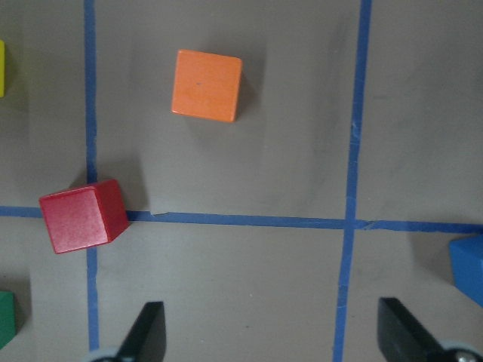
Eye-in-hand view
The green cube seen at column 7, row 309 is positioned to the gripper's left.
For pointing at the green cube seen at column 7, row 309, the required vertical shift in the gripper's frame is down.
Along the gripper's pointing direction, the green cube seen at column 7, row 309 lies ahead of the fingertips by 6.7 in.
